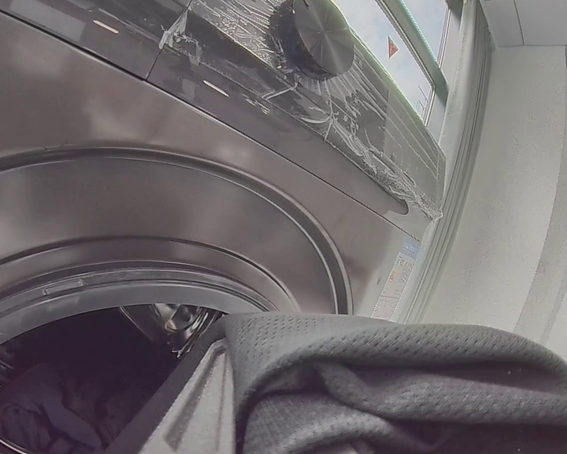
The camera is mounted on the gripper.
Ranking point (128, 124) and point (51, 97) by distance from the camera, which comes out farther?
point (128, 124)
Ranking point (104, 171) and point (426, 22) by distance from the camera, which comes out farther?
point (426, 22)
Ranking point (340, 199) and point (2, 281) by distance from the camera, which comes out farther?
point (340, 199)
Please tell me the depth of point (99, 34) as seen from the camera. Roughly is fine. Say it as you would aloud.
ninety-eight millimetres
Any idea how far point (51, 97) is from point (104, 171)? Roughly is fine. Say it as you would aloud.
forty-four millimetres
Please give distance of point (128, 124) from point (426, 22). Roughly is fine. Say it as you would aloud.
two thousand ninety-five millimetres
